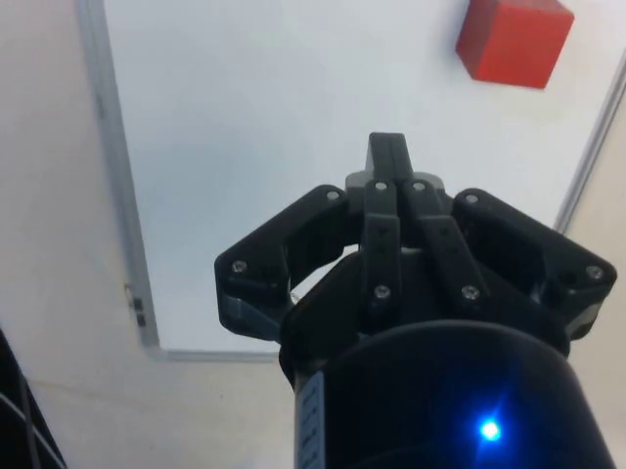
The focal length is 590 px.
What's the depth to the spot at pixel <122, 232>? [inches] 20.9
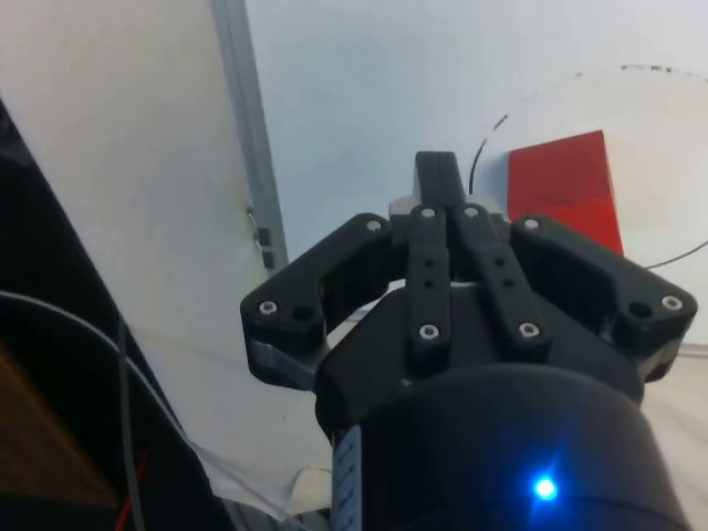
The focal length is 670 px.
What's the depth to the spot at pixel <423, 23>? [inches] 12.7
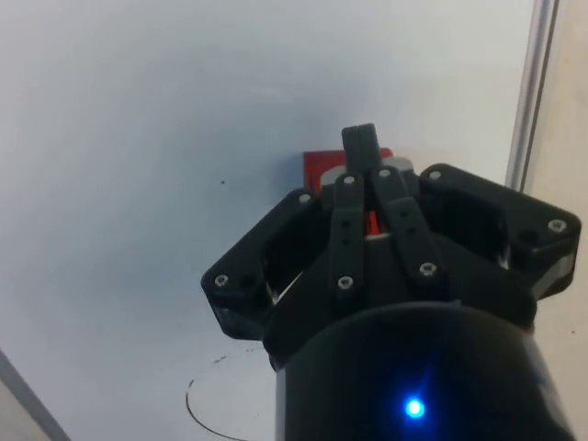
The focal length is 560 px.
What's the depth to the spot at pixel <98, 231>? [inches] 13.7
